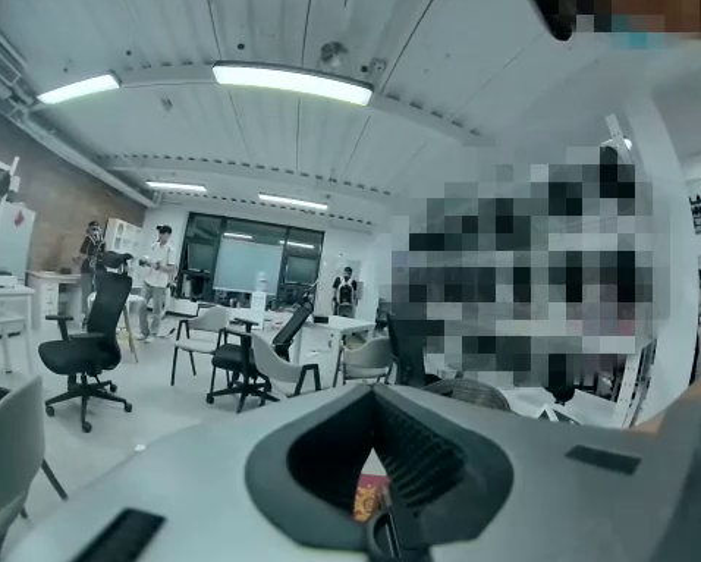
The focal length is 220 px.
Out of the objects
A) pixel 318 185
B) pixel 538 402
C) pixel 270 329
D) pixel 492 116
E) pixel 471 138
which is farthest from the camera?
pixel 270 329

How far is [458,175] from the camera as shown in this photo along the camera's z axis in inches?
101.47

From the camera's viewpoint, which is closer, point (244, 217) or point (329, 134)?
point (329, 134)

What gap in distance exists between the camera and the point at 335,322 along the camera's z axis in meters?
2.410

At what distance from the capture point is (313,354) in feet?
11.353

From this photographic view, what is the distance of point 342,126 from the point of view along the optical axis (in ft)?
7.179

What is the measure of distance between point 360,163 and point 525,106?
212.8cm

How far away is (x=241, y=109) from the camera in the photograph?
1948mm

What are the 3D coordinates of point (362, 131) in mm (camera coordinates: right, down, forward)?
(121, -1697, 2218)

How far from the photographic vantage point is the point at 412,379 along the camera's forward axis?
1384 millimetres

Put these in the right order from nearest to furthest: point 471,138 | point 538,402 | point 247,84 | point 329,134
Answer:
point 538,402
point 247,84
point 471,138
point 329,134

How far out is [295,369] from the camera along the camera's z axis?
129.2cm

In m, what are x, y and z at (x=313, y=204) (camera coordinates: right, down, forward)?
(-0.671, -1.350, 3.791)

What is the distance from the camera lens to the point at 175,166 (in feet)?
9.680

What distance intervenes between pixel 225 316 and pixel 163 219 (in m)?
4.305

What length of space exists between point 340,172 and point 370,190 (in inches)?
26.78

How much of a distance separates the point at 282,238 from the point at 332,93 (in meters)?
4.053

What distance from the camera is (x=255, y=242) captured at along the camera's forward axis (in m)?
5.022

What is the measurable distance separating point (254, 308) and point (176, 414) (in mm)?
3490

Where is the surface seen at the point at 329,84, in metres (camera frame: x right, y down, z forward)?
(-0.172, -1.378, 1.248)

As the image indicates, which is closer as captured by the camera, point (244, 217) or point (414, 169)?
point (414, 169)

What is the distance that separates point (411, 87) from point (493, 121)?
0.887m

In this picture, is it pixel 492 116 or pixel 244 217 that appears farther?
pixel 244 217
